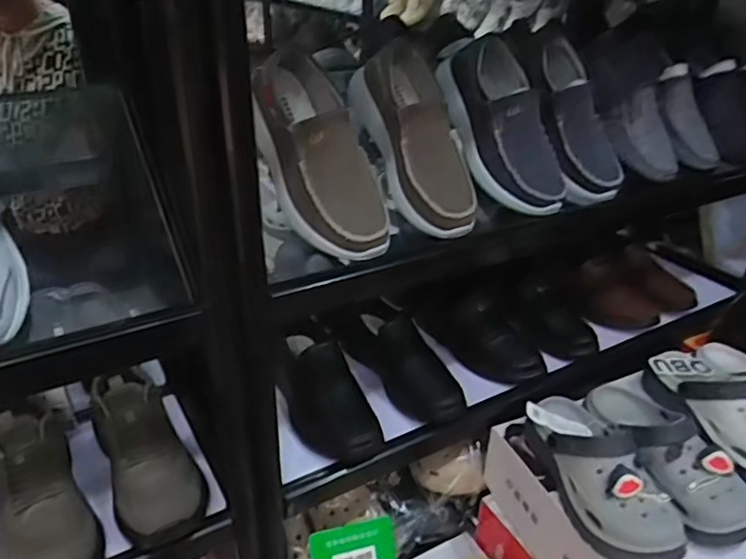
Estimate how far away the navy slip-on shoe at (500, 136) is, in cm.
82.6
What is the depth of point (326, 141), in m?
0.644
